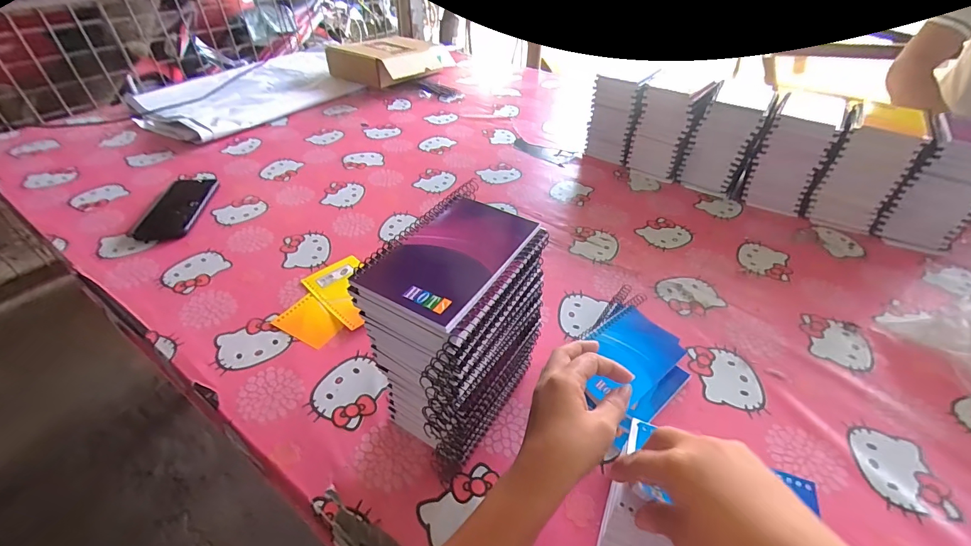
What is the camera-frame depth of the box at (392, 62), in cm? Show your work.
Opposite edges: (329, 72), (440, 56)
Actual size across the view: about 31.9 cm
Size in the image = sqrt((440 - 329)^2 + (72 - 56)^2) = 112 px
Focal length: about 410 px
Depth = focal length * actual size / size in the image = 410 * 31.9 / 112 = 116.8 cm
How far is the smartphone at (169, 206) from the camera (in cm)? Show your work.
Opposite edges: (130, 235), (218, 180)
Actual size across the view: about 16.9 cm
Size in the image = sqrt((218 - 130)^2 + (235 - 180)^2) = 104 px
Depth = focal length * actual size / size in the image = 410 * 16.9 / 104 = 66.6 cm
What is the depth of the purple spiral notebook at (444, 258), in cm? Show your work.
Opposite edges: (472, 181), (370, 296)
Actual size across the view: about 11.7 cm
Size in the image = sqrt((472 - 370)^2 + (296 - 181)^2) = 154 px
Depth = focal length * actual size / size in the image = 410 * 11.7 / 154 = 31.1 cm
